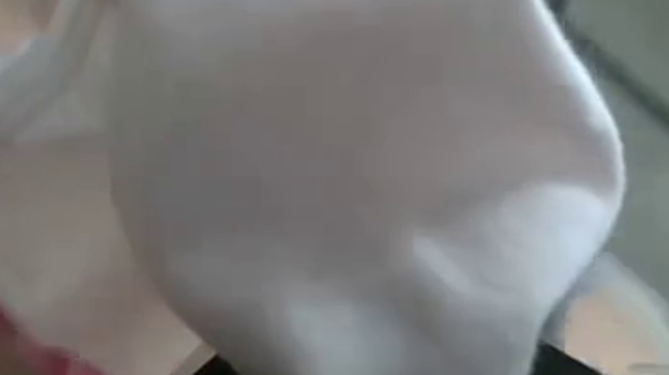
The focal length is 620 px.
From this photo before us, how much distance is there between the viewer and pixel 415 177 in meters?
0.08

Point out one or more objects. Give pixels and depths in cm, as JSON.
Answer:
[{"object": "white cloth", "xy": [349, 154], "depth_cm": 7.9}]

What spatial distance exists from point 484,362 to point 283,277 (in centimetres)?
2.6

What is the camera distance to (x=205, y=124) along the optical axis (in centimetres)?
8.1

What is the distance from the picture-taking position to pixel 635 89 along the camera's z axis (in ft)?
6.50

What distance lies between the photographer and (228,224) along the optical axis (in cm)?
8.0

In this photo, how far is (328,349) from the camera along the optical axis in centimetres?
6.7

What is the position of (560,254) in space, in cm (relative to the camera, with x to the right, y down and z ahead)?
(2.7, 0.8, 7.5)

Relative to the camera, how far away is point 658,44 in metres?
2.12

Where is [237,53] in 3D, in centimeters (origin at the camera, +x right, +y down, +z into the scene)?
(-1.3, -1.8, 8.1)

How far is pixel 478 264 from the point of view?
7.4cm

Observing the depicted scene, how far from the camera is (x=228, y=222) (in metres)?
0.08

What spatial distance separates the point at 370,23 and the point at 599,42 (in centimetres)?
210.4
